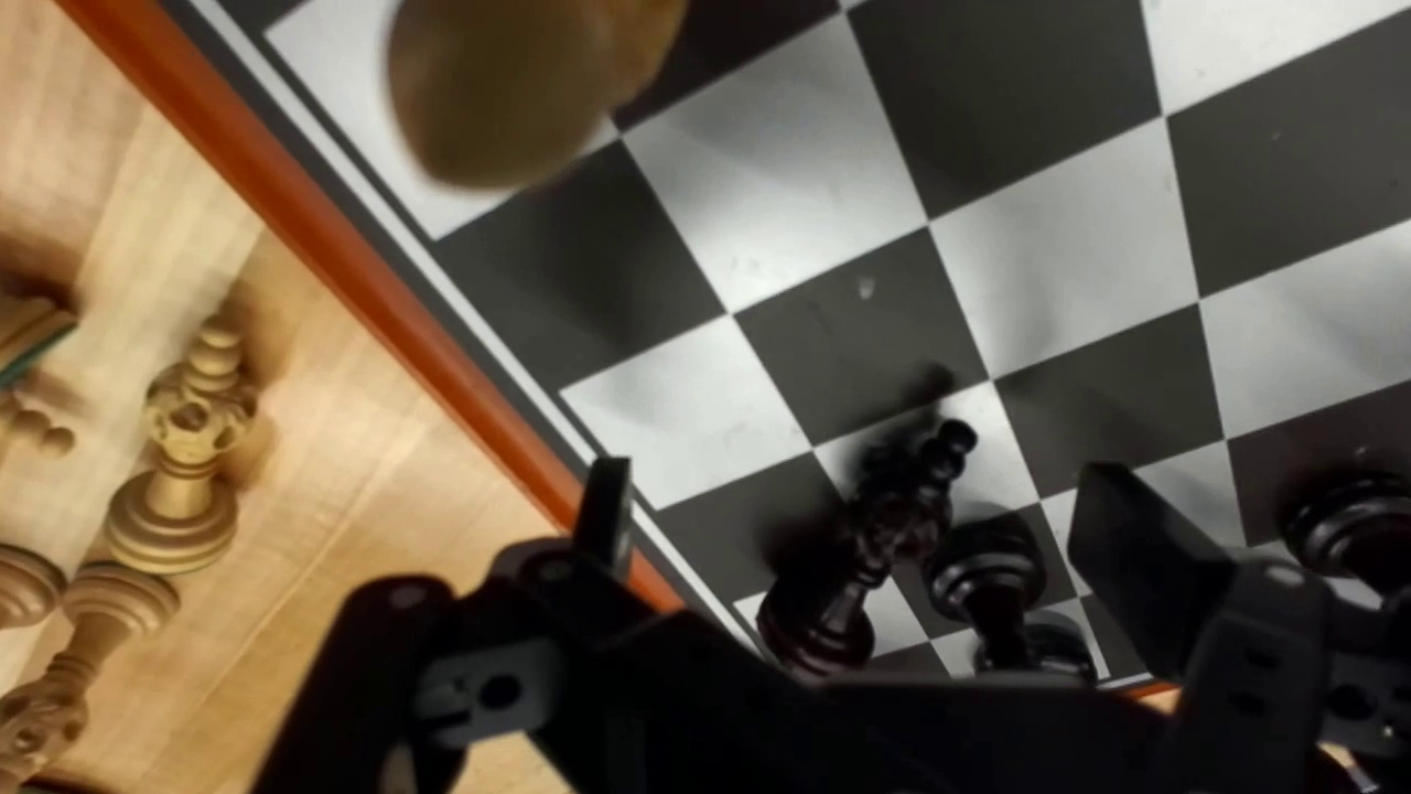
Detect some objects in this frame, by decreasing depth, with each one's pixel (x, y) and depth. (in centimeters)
1. light wooden chess piece: [108, 604], 22.6 cm
2. light wooden chess piece: [178, 516], 19.0 cm
3. black chess piece: [987, 577], 18.1 cm
4. black chess piece: [812, 620], 17.8 cm
5. black chess piece: [1358, 525], 17.0 cm
6. chessboard: [1170, 240], 14.0 cm

